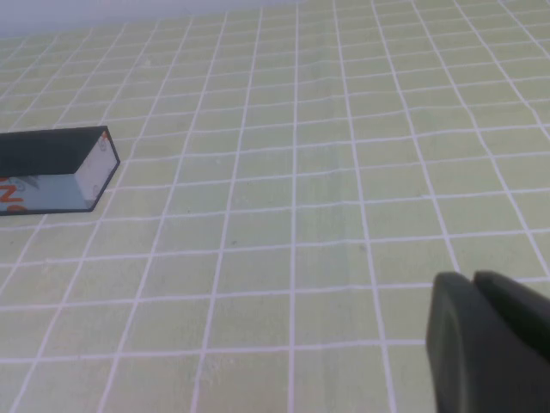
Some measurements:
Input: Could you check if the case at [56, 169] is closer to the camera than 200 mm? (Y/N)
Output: N.
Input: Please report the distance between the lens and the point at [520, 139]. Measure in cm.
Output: 38.8 cm.
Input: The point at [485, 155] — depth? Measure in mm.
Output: 380 mm.
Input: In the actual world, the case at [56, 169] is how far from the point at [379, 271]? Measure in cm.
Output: 24.3 cm.
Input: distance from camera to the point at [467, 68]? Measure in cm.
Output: 48.0 cm.
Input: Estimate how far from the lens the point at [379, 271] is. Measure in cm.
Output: 30.9 cm.
